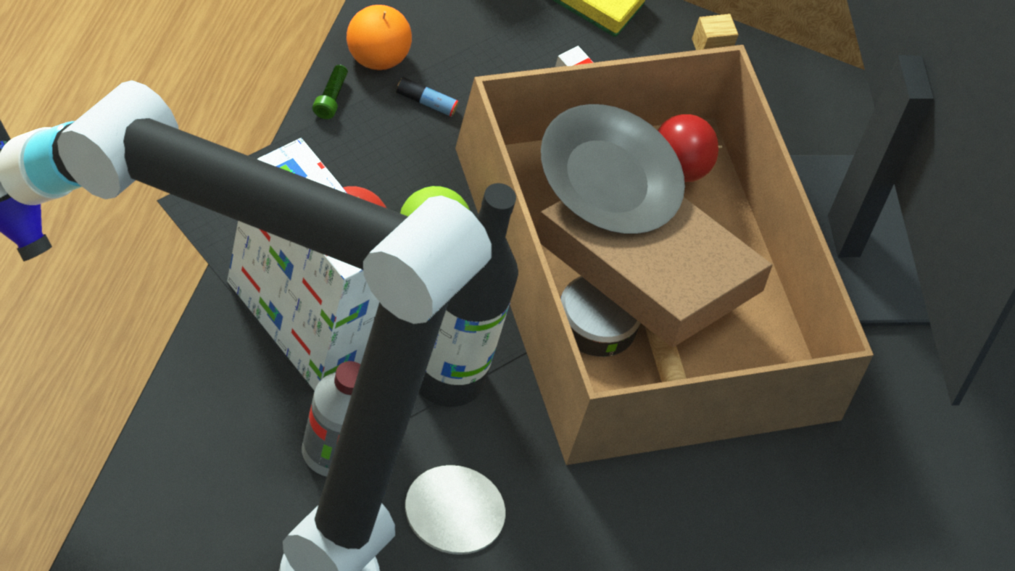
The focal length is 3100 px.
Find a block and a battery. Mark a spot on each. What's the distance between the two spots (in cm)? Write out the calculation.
Block: pixel (715, 32), depth ≈ 339.1 cm
Battery: pixel (427, 96), depth ≈ 329.3 cm
Gap across the image ≈ 32.1 cm
Depth gap = 339.1 - 329.3 = 9.8 cm
Total distance = √(gap across the image² + depth gap²) = √(32.1² + 9.8²) = 33.6 cm
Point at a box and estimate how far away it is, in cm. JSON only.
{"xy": [660, 267], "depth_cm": 311.3}
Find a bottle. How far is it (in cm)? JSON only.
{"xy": [475, 313], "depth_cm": 295.8}
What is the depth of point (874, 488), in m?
3.125
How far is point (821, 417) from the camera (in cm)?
314.6
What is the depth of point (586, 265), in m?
3.124
